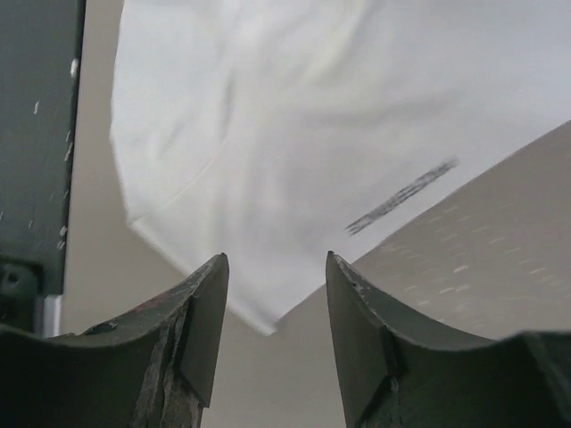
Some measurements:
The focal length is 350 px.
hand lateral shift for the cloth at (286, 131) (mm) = right: 5
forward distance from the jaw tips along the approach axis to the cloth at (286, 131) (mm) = 97
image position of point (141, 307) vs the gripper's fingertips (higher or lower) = lower
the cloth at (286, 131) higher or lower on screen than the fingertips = higher
